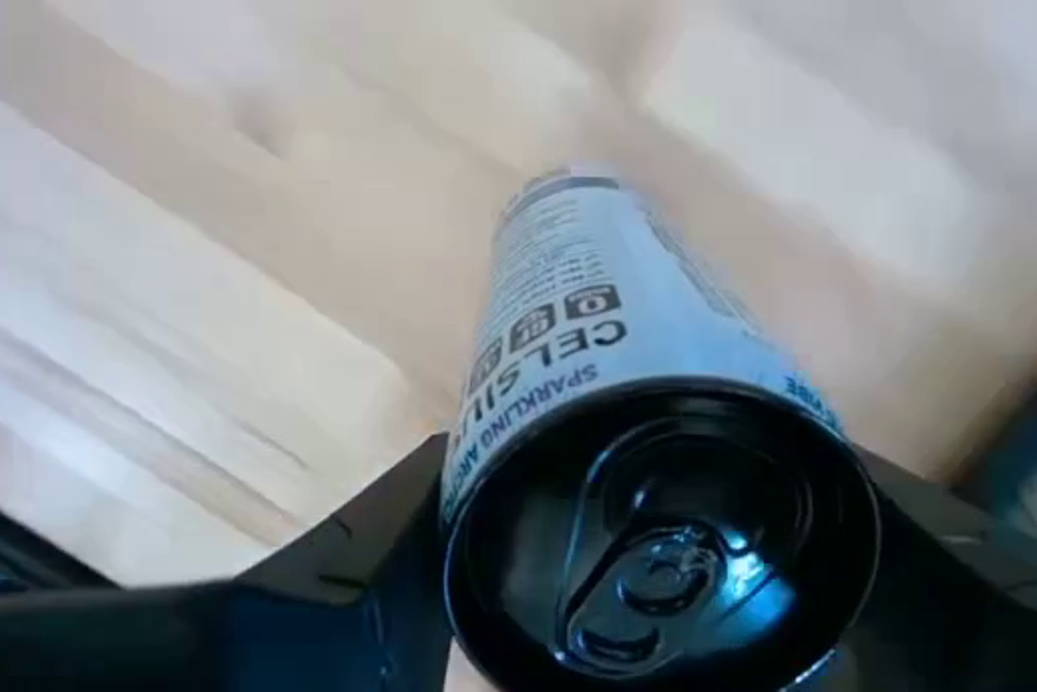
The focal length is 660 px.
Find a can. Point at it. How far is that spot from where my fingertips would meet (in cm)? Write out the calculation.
Where the fingertips would meet: at (648, 475), depth ≈ 10.9 cm
Can: at (660, 505), depth ≈ 7.7 cm
Ahead = object depth - fingertip depth = 7.7 - 10.9 = -3.2 cm
Right of the fingertips ≈ -0.2 cm
Down from the fingertips ≈ -0.2 cm
Total distance = √(ahead² + right² + down²) = √((-3.2)² + (-0.2)² + (-0.2)²) = 3.2 cm
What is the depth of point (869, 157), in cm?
23.2
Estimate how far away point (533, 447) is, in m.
0.08
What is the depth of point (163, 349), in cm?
29.1
